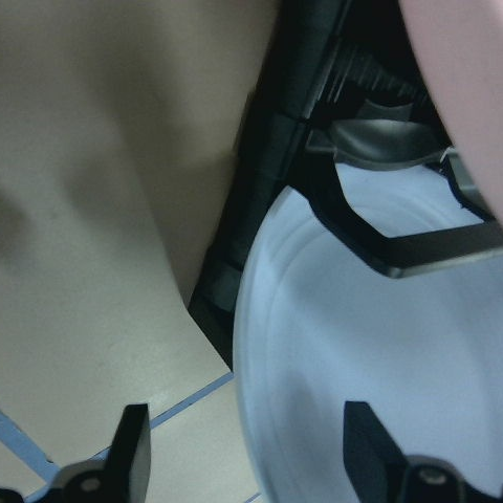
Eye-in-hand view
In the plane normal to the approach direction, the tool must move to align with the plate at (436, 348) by 9cm right and 1cm up.
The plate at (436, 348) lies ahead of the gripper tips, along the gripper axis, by 7cm.
